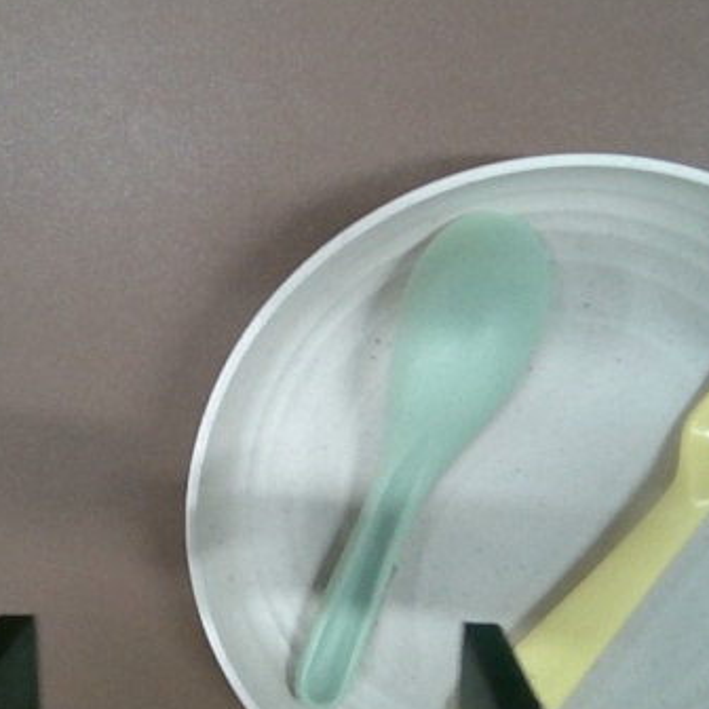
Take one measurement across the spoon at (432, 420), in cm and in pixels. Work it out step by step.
Physical span ≈ 15.0 cm
Opposite edges: (332, 705), (505, 216)
Span in pixels = sqrt((505 - 332)^2 + (705 - 216)^2) = 519 px
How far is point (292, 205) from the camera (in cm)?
22.5
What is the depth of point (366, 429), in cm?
23.5
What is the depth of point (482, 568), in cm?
24.4
